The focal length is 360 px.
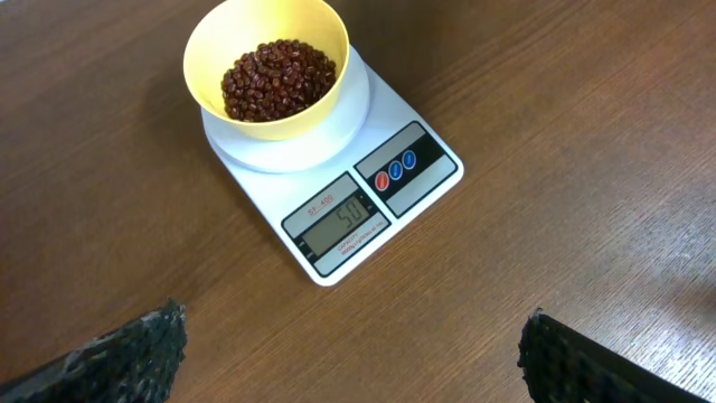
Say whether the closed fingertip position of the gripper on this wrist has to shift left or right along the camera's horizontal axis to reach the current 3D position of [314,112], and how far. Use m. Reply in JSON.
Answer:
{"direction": "left", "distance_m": 0.029}

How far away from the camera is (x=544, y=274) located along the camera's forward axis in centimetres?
28.3

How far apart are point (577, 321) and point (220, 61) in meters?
0.344

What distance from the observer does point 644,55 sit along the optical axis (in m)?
0.344

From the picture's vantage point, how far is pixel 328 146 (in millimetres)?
288

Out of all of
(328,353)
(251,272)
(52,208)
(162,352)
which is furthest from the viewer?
(52,208)

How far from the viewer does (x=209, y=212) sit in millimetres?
311

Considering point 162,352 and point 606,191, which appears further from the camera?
point 606,191

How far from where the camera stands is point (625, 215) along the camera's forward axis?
295 mm

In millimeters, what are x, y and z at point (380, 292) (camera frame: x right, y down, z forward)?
(17, 70, 283)

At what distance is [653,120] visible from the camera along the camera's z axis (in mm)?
321

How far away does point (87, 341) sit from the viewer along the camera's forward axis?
0.281 metres

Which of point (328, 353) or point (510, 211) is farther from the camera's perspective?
point (510, 211)

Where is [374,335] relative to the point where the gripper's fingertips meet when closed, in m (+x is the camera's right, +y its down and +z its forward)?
(0.012, 0.066, 0.178)

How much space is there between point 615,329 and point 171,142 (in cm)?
40.1

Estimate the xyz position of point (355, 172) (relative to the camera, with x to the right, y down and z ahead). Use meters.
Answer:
(-0.003, -0.024, 0.293)

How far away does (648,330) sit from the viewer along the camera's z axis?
26.6cm

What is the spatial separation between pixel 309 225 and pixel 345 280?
0.052 meters

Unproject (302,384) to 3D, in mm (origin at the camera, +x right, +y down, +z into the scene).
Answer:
(-41, 133, 264)

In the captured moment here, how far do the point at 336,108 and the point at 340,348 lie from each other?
18.7 cm

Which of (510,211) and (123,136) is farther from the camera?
(123,136)

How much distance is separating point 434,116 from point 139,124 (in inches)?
10.98

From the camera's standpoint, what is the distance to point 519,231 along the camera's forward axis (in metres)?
0.294

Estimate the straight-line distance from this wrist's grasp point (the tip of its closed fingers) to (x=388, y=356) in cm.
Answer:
19.2

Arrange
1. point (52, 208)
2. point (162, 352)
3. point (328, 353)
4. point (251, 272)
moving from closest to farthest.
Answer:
point (162, 352), point (328, 353), point (251, 272), point (52, 208)

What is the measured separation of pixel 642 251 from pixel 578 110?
0.434 feet

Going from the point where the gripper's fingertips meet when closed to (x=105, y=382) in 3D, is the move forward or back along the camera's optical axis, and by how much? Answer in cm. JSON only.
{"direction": "back", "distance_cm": 2.8}
